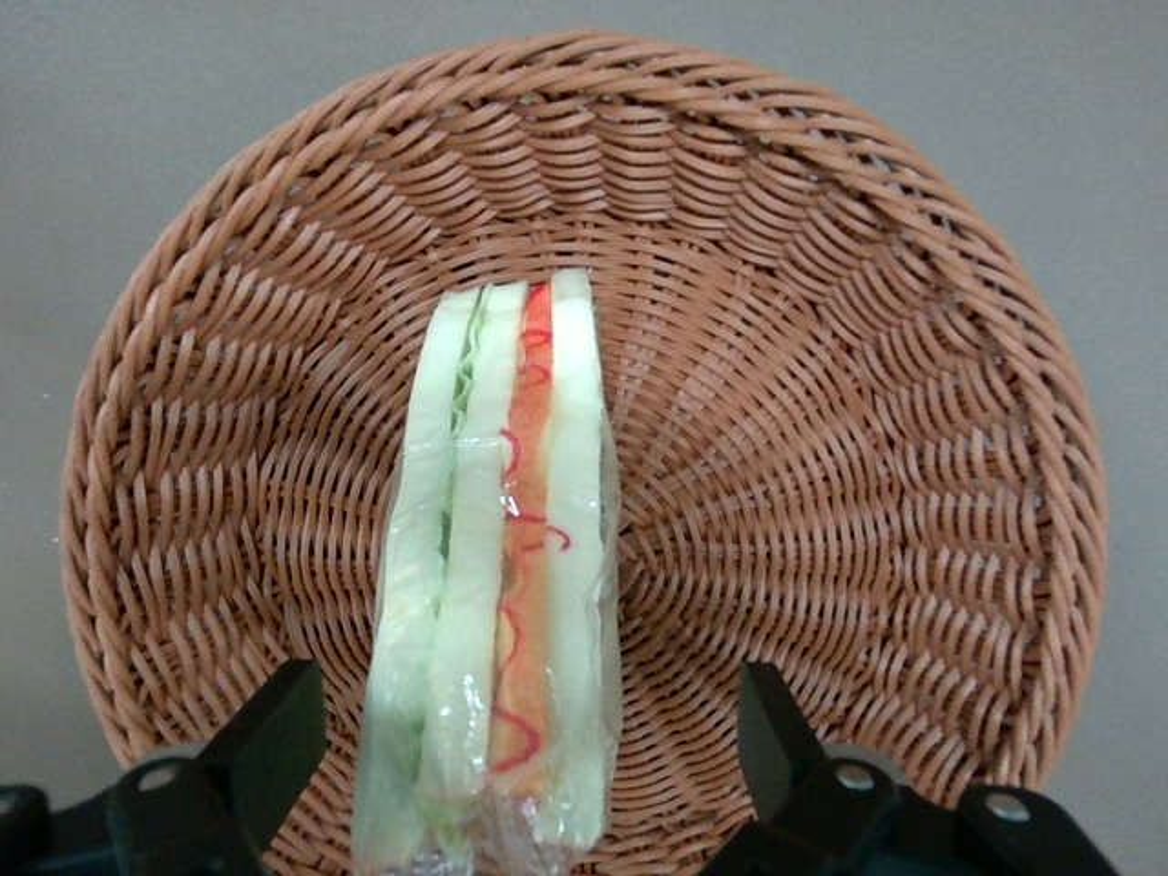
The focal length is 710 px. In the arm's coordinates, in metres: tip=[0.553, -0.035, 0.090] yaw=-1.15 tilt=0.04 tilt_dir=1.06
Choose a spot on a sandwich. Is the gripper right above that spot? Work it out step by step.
Sandwich: pixel (499, 584)
Spot straight below the gripper: (536, 674)
Offset right in the image ≈ -0.006 m
Offset up in the image ≈ 0.025 m
Image right, in the arm's axes = (cos(yaw), sin(yaw)) = (cos(-1.15), sin(-1.15)) = (0.408, -0.913)
Image up, in the arm's axes = (-sin(yaw), cos(yaw)) = (0.913, 0.408)
Move = offset right · image right + offset up · image up = -0.006 · (0.408, -0.913) + 0.025 · (0.913, 0.408) = (0.020, 0.016) m
Target = tip + move = (0.553, -0.035) + (0.020, 0.016) = (0.573, -0.019) m
Distance to move = √(0.020² + 0.016²) = 0.026 m
Lined up (within 0.02 m)? 0.026 ≥ 0.02, so no
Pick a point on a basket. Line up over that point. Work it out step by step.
Basket: pixel (876, 400)
Spot straight below the gripper: (536, 674)
Offset right in the image ≈ 0.105 m
Offset up in the image ≈ 0.057 m
Image right, in the arm's axes = (cos(yaw), sin(yaw)) = (cos(-1.15), sin(-1.15)) = (0.408, -0.913)
Image up, in the arm's axes = (-sin(yaw), cos(yaw)) = (0.913, 0.408)
Move = offset right · image right + offset up · image up = 0.105 · (0.408, -0.913) + 0.057 · (0.913, 0.408) = (0.095, -0.073) m
Target = tip + move = (0.553, -0.035) + (0.095, -0.073) = (0.648, -0.108) m
Distance to move = √(0.095² + (-0.073)²) = 0.120 m
Lined up already (within 0.02 m)? 0.120 ≥ 0.02, so no
